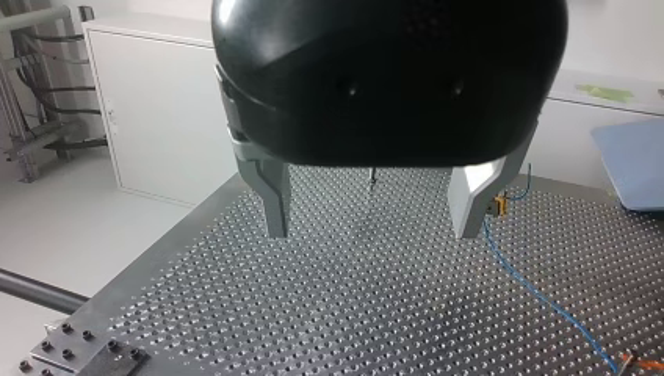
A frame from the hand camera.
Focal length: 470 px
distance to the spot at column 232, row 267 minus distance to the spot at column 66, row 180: -161.9 cm
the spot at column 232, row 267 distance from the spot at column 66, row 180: 199.9 cm
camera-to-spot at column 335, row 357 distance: 56.1 cm
